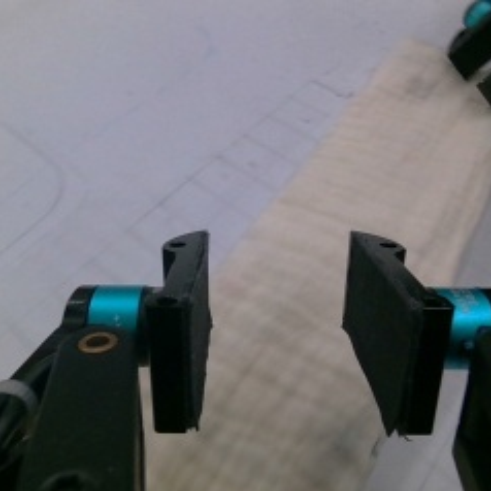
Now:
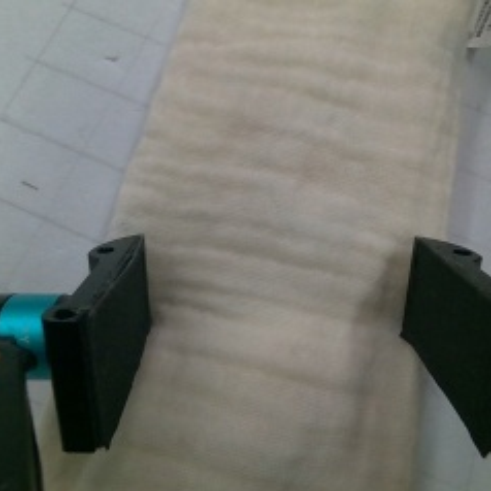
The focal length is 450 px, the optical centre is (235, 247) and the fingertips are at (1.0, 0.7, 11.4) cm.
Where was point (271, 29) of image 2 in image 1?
[394, 115]
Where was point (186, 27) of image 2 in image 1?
[348, 108]
